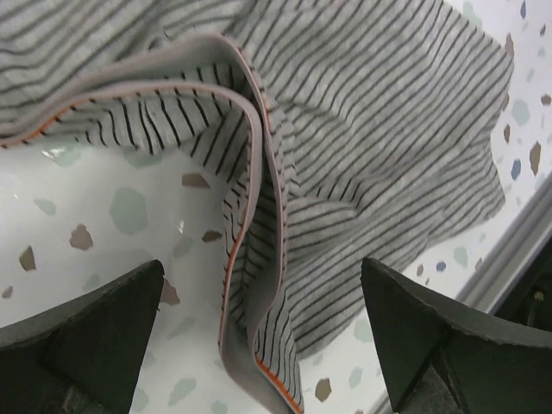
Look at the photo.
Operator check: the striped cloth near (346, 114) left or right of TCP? Right
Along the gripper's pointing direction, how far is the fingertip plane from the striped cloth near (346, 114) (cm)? 7.4 cm
